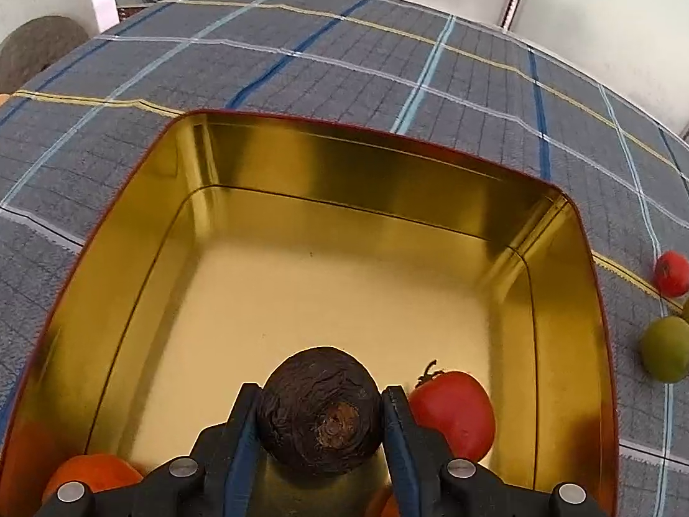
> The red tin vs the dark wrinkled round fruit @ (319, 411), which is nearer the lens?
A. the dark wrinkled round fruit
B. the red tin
A. the dark wrinkled round fruit
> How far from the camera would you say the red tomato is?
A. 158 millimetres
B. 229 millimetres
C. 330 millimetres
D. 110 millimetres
D. 110 millimetres
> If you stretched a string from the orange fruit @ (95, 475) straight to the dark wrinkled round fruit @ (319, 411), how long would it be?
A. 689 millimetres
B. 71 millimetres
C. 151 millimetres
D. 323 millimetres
B. 71 millimetres
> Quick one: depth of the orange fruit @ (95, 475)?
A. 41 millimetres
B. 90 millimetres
B. 90 millimetres
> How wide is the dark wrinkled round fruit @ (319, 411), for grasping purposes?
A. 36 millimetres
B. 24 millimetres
A. 36 millimetres
